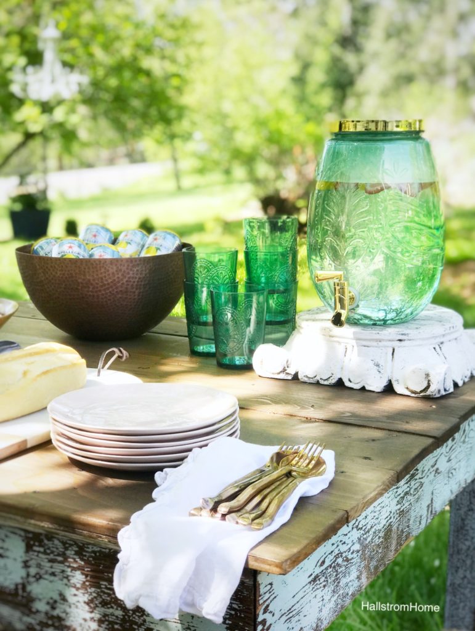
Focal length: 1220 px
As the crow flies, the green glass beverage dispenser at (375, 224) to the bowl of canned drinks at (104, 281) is 0.49 metres.
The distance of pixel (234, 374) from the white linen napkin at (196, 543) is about 0.65 metres.
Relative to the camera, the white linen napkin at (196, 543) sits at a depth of 1.30 metres.
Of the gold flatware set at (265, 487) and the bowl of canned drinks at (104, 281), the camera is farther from the bowl of canned drinks.
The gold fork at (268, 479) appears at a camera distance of 1.42 metres.
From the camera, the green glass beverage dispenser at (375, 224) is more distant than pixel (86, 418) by 0.32 metres.
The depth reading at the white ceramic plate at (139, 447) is 1.48 metres.
